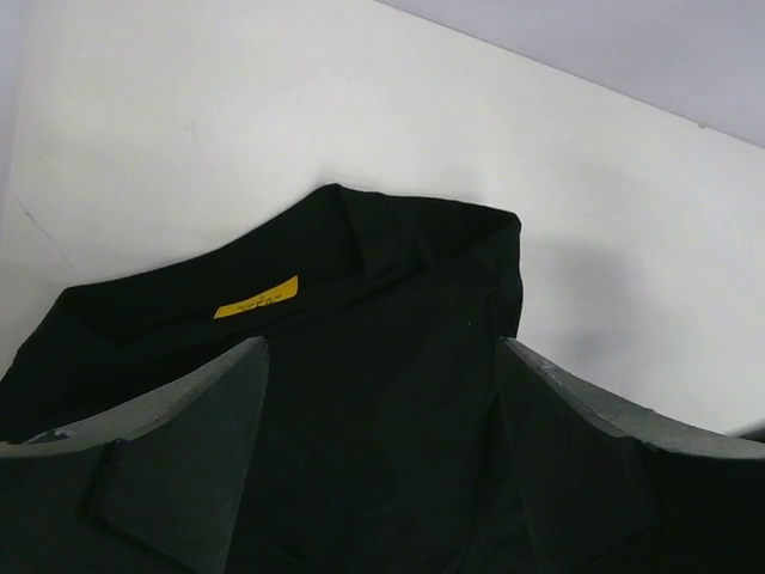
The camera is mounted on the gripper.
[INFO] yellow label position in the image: (256,299)
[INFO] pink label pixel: not in view
